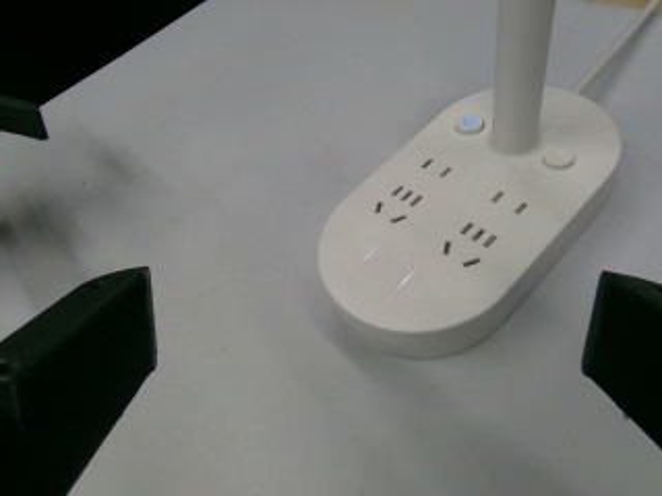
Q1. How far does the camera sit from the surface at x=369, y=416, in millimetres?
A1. About 205 millimetres.

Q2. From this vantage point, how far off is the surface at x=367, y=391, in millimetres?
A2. About 212 millimetres.

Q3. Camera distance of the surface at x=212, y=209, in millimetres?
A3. About 315 millimetres.

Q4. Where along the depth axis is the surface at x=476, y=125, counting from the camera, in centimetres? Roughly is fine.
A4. About 25 centimetres.

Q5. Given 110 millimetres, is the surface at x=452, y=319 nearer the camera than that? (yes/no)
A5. No.

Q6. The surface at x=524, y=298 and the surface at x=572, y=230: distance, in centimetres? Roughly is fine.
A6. About 4 centimetres.

